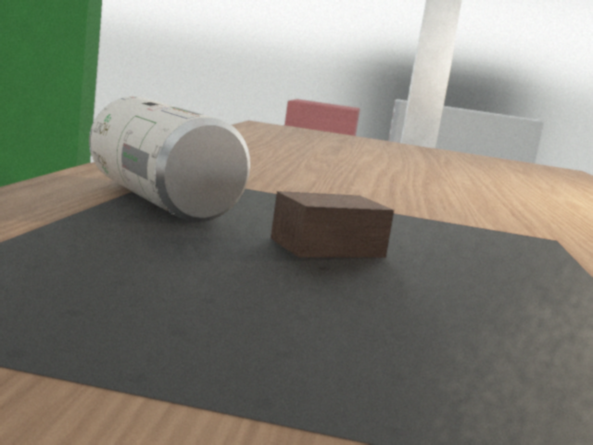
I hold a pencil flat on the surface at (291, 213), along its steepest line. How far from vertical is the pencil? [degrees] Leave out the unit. 0
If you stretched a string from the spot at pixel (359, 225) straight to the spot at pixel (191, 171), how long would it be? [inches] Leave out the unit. 4.2
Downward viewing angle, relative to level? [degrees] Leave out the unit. 12
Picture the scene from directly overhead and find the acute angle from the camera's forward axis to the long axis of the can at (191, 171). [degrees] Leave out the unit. 37
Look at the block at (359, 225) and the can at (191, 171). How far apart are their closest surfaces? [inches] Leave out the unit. 1.4
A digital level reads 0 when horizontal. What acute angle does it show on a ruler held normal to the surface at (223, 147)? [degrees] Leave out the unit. 0
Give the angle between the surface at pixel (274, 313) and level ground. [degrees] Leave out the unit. 0
